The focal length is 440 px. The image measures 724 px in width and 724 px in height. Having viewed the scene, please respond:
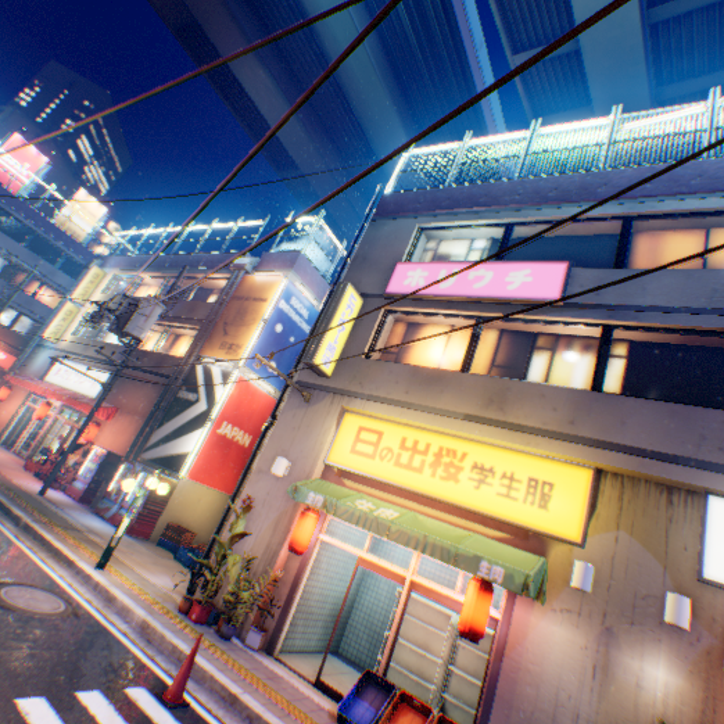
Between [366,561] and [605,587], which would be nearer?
[605,587]

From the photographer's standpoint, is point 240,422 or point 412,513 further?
point 240,422

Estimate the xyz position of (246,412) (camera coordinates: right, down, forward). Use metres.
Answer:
(-4.77, 2.06, 18.36)

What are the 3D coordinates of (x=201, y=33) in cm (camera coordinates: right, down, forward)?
(-999, -2045, 2677)

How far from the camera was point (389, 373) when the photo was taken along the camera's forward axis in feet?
36.2

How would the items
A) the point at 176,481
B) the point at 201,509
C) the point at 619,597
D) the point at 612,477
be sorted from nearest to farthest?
the point at 619,597, the point at 612,477, the point at 176,481, the point at 201,509

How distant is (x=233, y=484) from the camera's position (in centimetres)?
1833

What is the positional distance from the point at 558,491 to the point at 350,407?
4.98 m

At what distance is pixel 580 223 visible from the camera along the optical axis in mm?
10936

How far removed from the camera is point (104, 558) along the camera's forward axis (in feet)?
33.7

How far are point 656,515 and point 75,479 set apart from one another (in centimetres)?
1928

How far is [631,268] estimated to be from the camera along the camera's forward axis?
398 inches

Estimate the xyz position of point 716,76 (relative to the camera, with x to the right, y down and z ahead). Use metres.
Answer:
(14.66, -11.80, 17.85)

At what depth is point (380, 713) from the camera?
753cm

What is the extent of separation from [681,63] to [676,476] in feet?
64.9

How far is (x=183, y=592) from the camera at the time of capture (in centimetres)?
1111

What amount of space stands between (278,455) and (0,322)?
35723 mm

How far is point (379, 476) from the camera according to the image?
9.95 meters

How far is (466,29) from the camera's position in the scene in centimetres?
2175

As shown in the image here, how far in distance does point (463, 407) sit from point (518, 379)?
1.50m

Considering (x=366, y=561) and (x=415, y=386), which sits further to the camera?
(x=415, y=386)

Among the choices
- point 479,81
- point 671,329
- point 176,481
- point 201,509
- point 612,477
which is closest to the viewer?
point 612,477

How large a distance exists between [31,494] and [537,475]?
15761 mm
